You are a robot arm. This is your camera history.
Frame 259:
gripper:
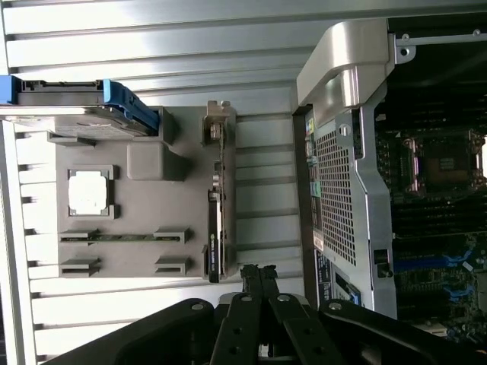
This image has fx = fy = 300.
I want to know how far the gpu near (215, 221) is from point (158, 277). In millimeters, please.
139 millimeters
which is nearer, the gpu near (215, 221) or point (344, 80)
point (344, 80)
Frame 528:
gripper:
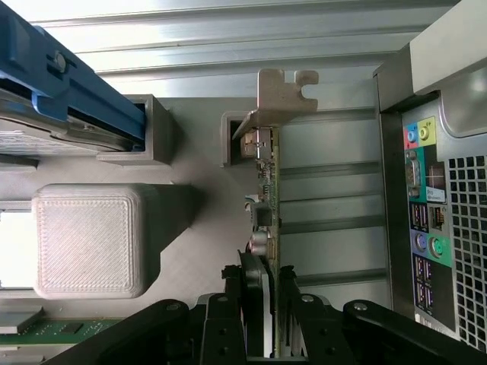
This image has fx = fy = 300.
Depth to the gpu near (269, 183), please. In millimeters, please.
148 millimeters
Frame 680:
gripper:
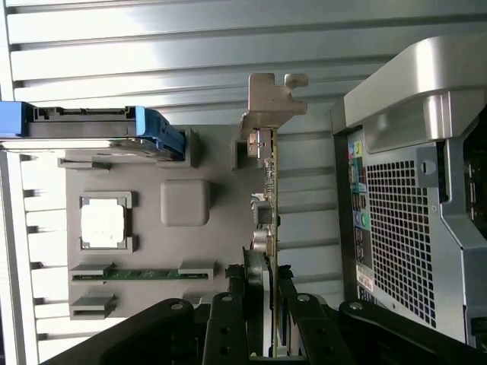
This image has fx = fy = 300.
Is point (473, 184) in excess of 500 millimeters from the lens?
no
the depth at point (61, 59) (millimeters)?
326 millimeters
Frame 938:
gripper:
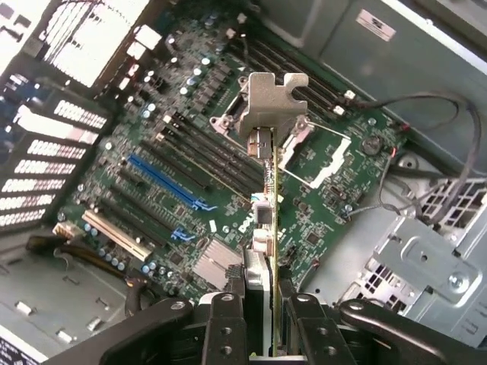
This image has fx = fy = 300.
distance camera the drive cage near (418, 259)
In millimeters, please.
261 millimeters
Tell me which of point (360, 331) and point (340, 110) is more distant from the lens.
point (340, 110)
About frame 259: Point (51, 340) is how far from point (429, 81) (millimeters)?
553 millimeters
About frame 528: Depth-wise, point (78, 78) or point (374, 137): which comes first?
point (78, 78)
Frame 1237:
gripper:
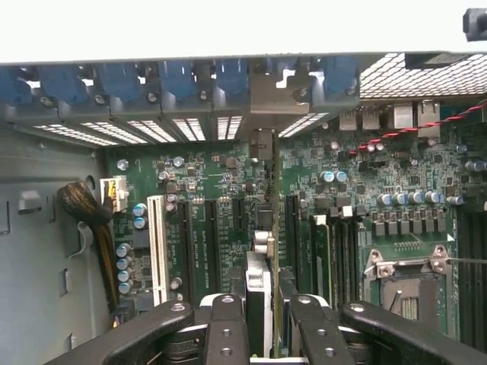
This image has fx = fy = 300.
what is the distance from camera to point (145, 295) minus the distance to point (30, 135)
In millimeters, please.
82 millimeters
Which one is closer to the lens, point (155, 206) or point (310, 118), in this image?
point (310, 118)
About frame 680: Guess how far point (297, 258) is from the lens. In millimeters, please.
331 millimeters
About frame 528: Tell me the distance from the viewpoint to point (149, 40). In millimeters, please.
216 millimeters
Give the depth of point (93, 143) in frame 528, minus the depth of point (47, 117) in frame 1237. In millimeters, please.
25 millimeters
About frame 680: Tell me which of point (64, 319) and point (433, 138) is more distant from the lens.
point (64, 319)
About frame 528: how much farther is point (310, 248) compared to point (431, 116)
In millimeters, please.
46 millimeters
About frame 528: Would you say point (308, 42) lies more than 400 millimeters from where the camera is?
no
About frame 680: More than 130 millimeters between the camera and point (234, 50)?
yes
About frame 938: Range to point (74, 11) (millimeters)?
344 millimeters
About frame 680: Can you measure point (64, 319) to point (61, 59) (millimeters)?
289 millimeters
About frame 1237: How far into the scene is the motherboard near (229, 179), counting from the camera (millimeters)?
231 millimeters
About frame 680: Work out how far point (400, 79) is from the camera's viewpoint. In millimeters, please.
183 millimeters
